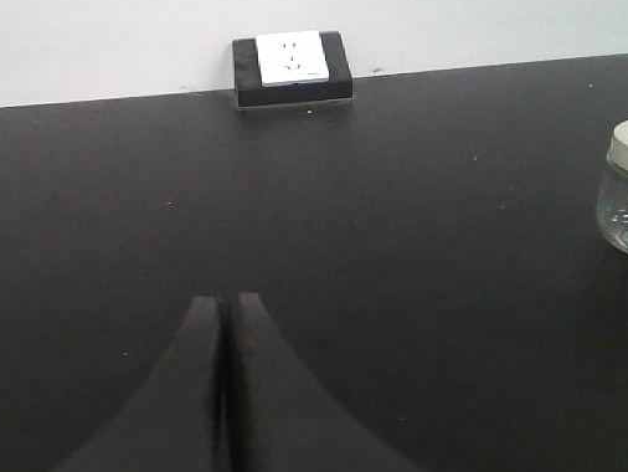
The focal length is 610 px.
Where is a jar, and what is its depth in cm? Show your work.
Pixel: (612, 229)
Endpoints: (616, 127), (616, 246)
Size in pixels = 246 - 127 = 119 px
Actual size ≈ 8.1 cm
Distance from the camera = focal length · actual size / size in pixels = 610 · 8.1 / 119 = 41.5 cm
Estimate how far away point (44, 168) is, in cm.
63.7
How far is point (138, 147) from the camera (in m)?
0.676
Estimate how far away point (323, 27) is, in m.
0.835
